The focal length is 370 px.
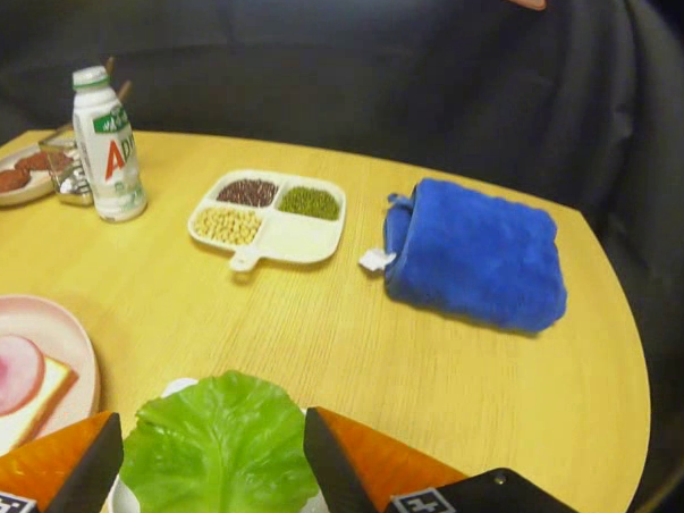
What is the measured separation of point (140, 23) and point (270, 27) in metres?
0.249

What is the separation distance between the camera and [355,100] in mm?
598

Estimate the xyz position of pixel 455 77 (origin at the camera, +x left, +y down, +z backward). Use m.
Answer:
(-0.221, -0.339, -0.548)

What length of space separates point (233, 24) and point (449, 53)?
0.363 metres

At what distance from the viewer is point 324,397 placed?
0.804 ft

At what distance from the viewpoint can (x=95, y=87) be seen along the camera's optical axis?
0.268 metres

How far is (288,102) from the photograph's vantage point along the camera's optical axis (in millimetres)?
605

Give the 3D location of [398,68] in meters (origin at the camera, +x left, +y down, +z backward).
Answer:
(-0.122, -0.352, -0.548)

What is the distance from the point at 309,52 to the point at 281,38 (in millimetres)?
53

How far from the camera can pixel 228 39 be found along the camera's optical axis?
516 millimetres

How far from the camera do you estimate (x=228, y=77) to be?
1.878 feet

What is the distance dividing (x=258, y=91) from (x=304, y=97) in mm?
83

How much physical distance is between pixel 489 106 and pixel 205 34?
0.509m

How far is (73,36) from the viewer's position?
0.478m

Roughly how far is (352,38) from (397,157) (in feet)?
0.852

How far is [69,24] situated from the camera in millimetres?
456

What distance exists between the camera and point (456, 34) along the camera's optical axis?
0.486m

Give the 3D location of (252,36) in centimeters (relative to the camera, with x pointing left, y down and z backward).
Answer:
(11.3, -42.8, -51.5)
